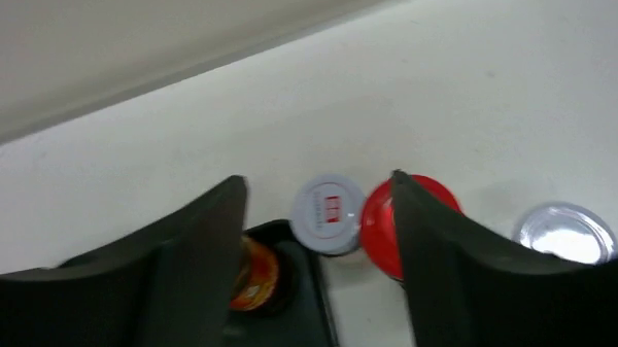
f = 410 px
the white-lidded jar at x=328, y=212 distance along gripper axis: 3 in
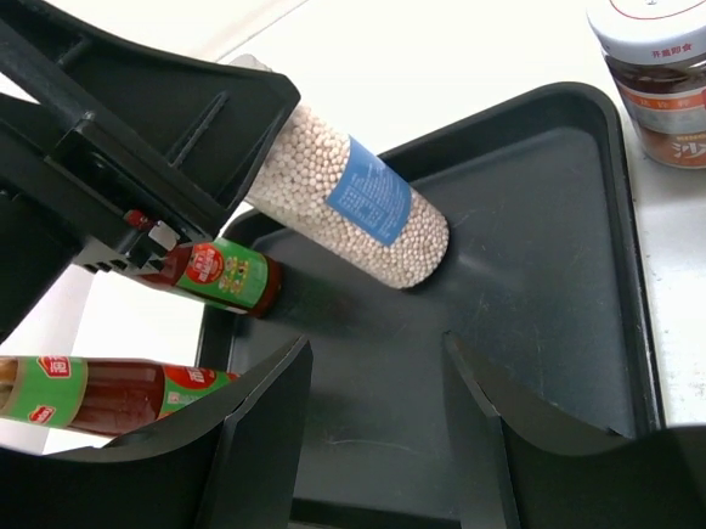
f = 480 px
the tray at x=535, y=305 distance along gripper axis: 3 in
